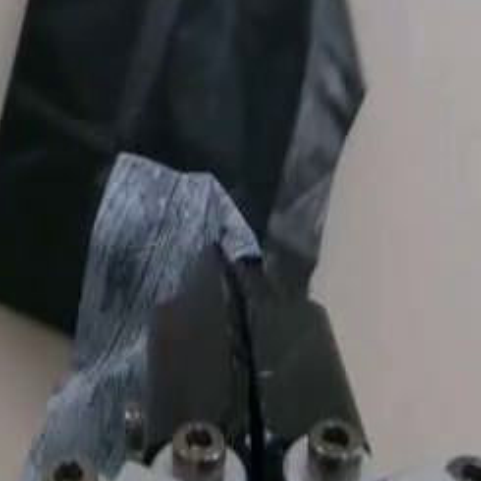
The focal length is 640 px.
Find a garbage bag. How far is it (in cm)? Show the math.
Position in the image: (187, 42)
Endpoints: (22, 30), (357, 107)
Apparent span = sqrt((357 - 22)^2 + (107 - 30)^2) = 344 px
Actual span: about 28.7 cm
Depth = focal length * actual span / apparent span = 640 * 28.7 / 344 = 53.4 cm
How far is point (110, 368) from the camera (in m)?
0.147
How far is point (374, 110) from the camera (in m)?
0.591
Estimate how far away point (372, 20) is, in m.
0.572
